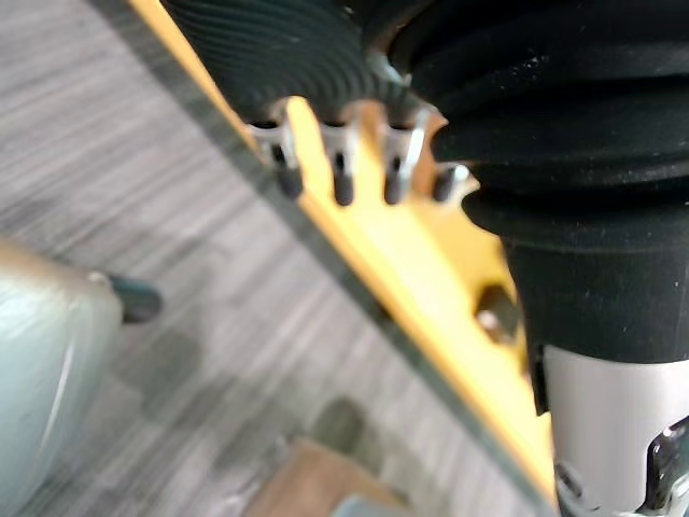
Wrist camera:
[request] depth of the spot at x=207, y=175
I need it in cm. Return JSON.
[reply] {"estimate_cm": 55.9}
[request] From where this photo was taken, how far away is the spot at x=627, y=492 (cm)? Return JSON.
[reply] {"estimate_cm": 5.7}
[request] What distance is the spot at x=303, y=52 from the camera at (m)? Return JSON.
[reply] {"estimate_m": 0.080}
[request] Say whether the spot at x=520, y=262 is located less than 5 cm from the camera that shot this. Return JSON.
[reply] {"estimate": false}
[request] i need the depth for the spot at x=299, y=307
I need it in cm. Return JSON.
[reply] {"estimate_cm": 62.7}
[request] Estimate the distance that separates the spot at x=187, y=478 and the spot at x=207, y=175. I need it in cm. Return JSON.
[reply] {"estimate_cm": 47.5}
